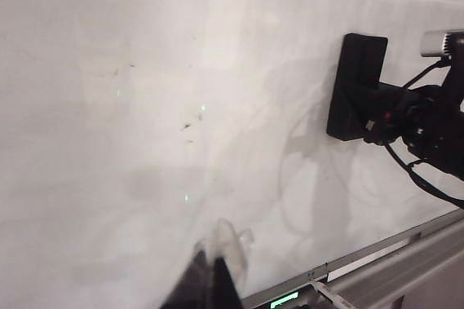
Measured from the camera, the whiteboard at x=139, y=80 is 28 cm away.
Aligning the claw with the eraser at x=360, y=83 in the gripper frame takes 13 cm to the right and 9 cm down.
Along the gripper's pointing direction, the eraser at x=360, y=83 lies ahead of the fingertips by 30 cm.
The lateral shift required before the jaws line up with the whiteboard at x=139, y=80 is 7 cm to the left.
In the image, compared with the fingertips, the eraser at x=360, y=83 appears higher.
